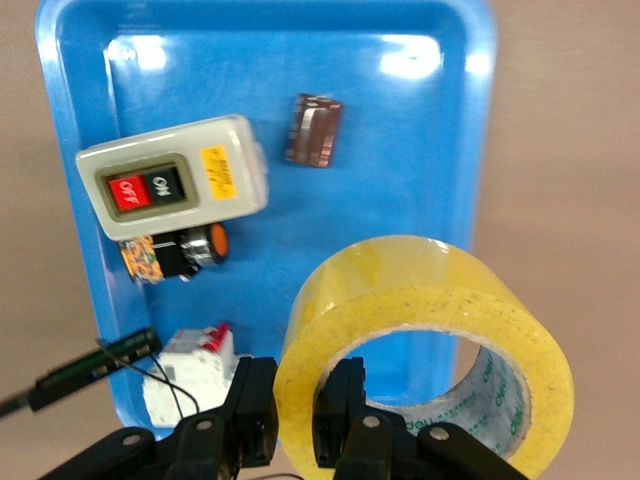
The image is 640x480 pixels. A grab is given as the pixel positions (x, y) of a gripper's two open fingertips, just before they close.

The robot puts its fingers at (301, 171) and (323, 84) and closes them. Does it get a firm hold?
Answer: Yes

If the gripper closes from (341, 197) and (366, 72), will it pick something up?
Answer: No

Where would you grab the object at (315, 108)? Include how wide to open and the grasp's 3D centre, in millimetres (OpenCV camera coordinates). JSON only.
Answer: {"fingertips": [[284, 87], [343, 172]], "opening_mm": 67, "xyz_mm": [-6, -75, 257]}

